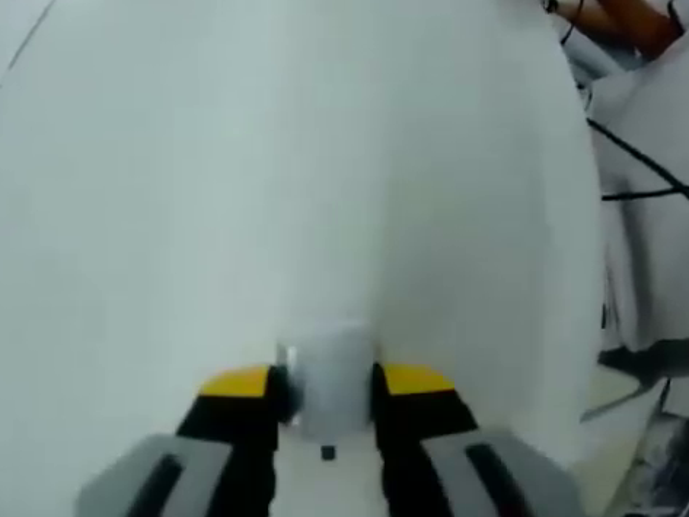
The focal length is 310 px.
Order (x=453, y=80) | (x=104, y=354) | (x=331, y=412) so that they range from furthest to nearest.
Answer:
1. (x=453, y=80)
2. (x=104, y=354)
3. (x=331, y=412)

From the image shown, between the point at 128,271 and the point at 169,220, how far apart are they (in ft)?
0.122

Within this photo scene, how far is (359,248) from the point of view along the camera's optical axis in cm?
14.3

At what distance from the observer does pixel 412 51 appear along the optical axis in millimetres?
154

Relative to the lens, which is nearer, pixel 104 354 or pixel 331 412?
pixel 331 412

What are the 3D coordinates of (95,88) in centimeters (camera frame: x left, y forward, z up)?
(17.6, 13.7, 11.6)

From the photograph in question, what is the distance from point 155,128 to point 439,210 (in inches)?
6.42

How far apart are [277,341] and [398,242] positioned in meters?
0.073

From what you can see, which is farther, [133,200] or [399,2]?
[399,2]

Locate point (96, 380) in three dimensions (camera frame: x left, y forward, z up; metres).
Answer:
(0.142, 0.126, -0.079)

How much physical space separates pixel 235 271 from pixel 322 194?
0.056 metres

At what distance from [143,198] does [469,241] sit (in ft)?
0.567

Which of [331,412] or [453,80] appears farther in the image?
[453,80]

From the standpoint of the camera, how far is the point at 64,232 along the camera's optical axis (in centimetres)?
13.0

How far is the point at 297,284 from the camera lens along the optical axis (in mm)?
140

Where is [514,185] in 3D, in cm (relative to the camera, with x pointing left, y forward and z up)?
(-9.8, 15.2, 3.8)

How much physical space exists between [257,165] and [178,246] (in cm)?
5.7

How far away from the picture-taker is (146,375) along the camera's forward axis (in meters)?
0.130

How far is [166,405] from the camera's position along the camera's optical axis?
130 mm

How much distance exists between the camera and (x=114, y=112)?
138mm

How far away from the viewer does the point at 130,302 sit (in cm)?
13.2

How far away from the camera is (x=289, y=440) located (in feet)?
0.419

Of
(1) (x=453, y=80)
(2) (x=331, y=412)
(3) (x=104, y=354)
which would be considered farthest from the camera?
(1) (x=453, y=80)
